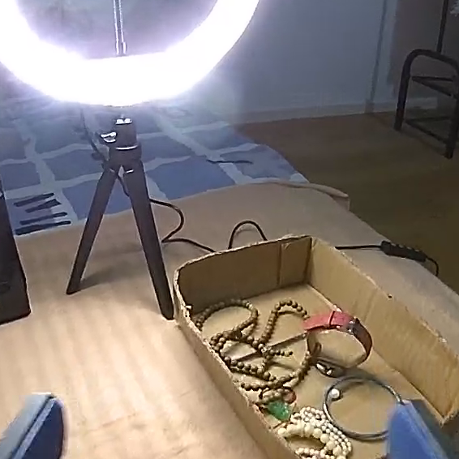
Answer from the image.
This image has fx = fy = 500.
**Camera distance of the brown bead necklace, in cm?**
about 44.2 cm

